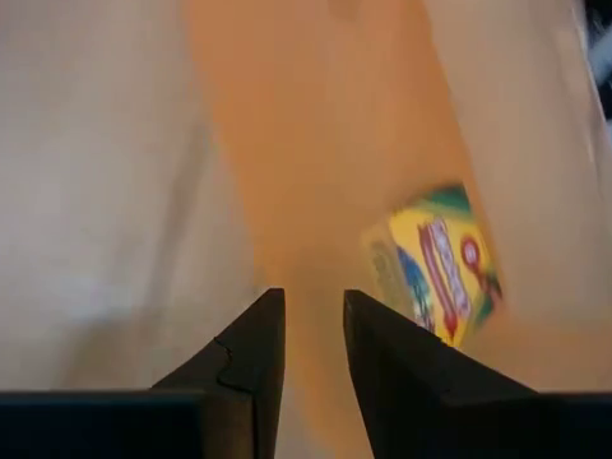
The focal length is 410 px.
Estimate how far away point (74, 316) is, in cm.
11.5
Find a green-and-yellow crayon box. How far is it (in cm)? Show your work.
Pixel: (429, 253)
Endpoints: (407, 207), (462, 341)
Apparent span = sqrt((462 - 407)^2 + (341 - 207)^2) = 145 px
Real span: about 7.9 cm
Depth = focal length * real span / apparent span = 410 * 7.9 / 145 = 22.3 cm
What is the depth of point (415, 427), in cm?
6.4
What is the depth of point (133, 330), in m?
0.124
